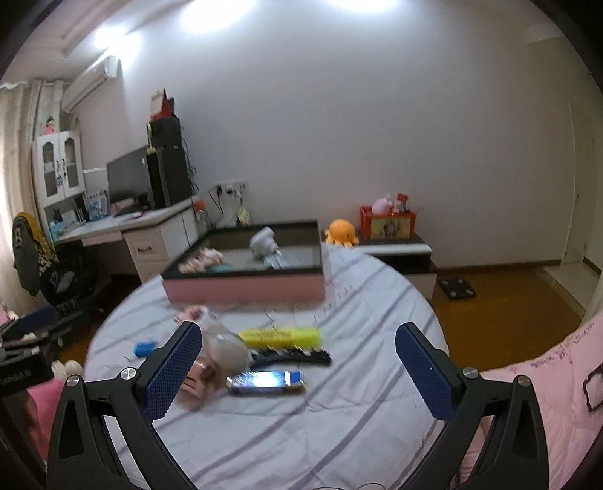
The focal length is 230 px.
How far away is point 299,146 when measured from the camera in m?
1.336

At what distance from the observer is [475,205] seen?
1.358 metres

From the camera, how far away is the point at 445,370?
0.065m

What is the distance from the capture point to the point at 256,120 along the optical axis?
1.281m

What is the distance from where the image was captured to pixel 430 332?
25.4 cm

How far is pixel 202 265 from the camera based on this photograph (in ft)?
1.395

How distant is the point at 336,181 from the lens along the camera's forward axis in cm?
141.4

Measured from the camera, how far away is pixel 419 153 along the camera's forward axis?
1.273m

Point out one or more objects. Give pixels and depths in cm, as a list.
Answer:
- black hair clip [290,358]: 24.5 cm

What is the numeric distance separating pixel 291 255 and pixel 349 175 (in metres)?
1.089

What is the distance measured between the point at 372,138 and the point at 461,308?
124.8cm

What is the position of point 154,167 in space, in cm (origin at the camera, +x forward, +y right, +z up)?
(111.6, -84.2, 53.8)

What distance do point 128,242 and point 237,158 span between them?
2.854 feet

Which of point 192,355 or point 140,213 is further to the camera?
point 140,213

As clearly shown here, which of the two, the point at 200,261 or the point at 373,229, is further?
the point at 373,229

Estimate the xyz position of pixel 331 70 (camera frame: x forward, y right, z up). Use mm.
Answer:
(1097, 220, 1186)

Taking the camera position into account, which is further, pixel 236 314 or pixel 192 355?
pixel 236 314

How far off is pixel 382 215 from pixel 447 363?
1.311 metres
